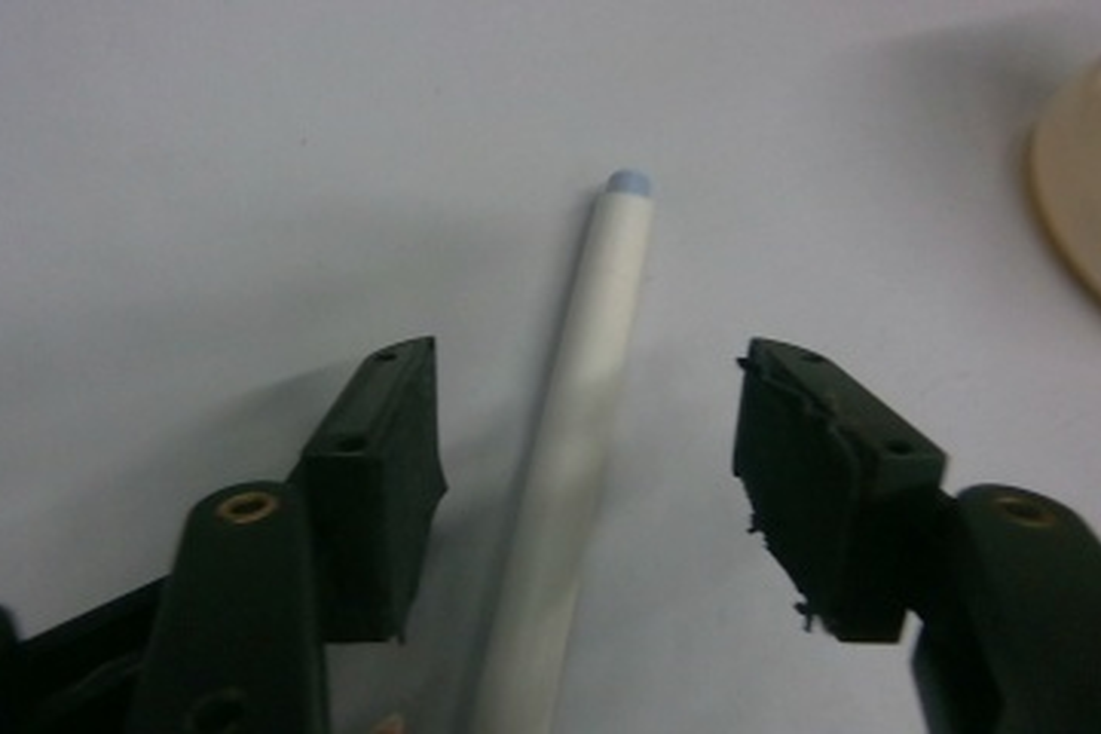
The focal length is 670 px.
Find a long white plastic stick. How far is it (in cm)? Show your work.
Location: (576, 423)
Endpoints: (532, 447), (604, 464)
Size in the image = sqrt((604 - 532)^2 + (464 - 447)^2) = 74 px
Physical size: about 1.4 cm
Distance from the camera = focal length * physical size / size in the image = 670 * 1.4 / 74 = 12.7 cm
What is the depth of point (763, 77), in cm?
18.7
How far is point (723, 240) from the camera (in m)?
0.16
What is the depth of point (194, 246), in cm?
12.7
